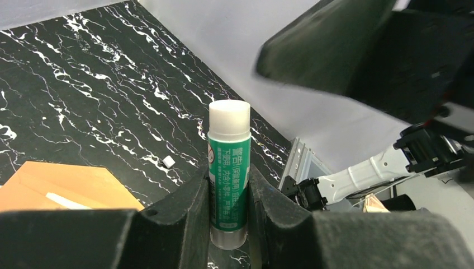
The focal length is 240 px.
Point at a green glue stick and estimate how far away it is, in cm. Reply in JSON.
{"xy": [229, 162], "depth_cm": 10.5}
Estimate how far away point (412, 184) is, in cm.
268.3
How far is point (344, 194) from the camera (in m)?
0.544
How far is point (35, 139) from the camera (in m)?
0.416
